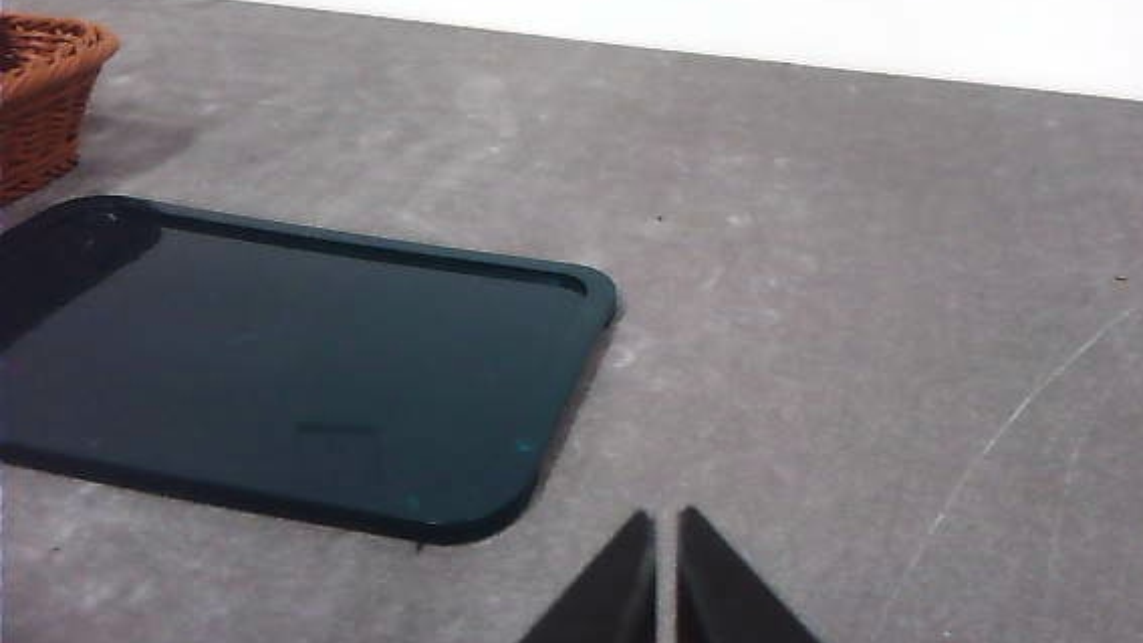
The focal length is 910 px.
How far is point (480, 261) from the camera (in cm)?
40.5
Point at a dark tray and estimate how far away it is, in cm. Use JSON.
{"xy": [303, 373], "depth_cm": 33.4}
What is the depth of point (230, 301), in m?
0.372
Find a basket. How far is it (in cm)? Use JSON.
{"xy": [51, 57], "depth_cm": 42.3}
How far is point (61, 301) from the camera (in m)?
0.365
